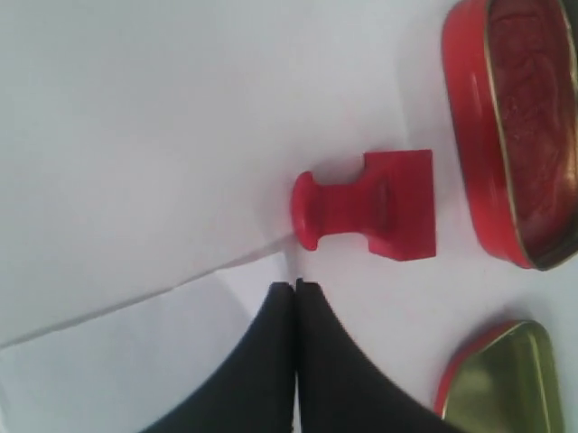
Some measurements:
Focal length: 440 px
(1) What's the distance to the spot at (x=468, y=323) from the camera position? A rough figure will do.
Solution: 0.21 m.
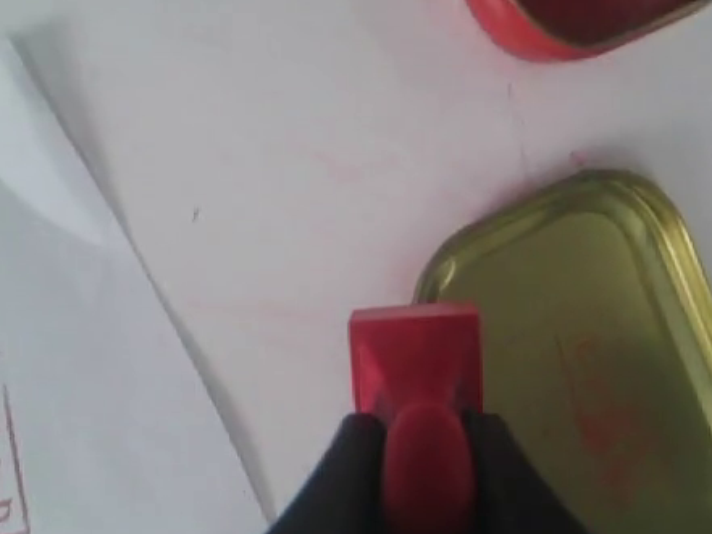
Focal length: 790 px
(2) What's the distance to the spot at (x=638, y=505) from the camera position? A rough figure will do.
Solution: 0.22 m.
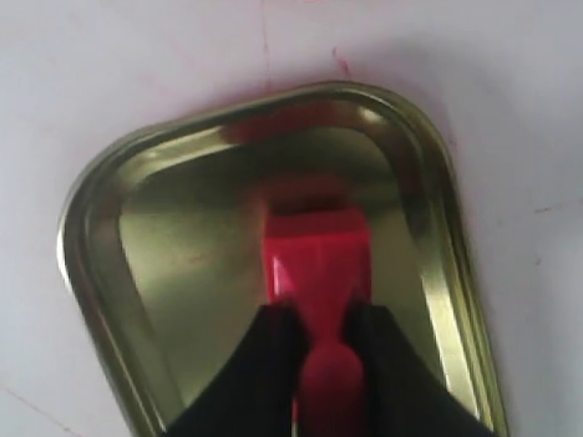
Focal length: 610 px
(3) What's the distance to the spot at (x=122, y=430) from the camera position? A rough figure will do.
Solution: 0.16 m.
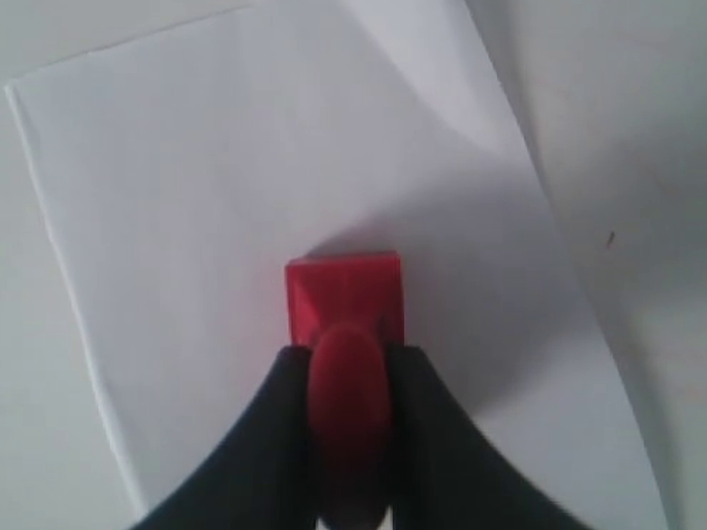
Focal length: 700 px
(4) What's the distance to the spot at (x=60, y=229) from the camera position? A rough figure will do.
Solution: 0.13 m.
